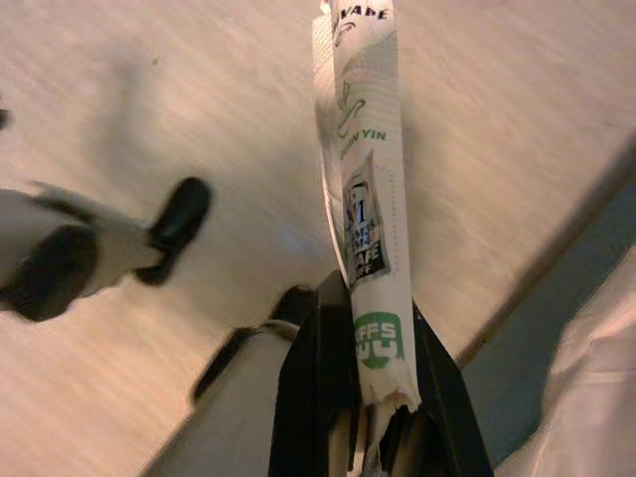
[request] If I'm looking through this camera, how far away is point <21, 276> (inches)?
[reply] 11.9
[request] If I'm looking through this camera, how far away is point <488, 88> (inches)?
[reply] 24.6
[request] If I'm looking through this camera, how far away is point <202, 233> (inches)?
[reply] 24.1
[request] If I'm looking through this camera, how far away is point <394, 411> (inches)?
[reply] 2.6
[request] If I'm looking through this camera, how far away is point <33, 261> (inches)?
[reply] 12.1
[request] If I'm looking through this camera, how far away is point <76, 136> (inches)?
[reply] 24.2
